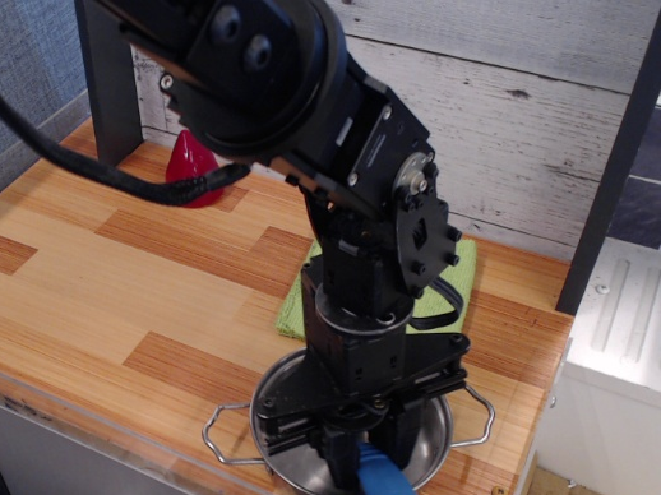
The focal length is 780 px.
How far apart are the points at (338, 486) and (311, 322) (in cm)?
8.4
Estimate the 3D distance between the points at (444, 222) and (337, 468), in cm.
13.0
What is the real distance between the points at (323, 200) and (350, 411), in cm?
10.5
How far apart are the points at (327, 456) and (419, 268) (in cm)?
10.5
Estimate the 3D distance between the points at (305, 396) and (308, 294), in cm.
4.4
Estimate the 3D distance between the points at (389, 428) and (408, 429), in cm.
1.3
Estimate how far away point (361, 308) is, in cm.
30.3
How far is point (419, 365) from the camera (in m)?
0.345
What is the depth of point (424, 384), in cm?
36.0
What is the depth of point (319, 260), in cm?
33.8
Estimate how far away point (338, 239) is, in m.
0.290
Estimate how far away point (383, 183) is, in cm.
25.1
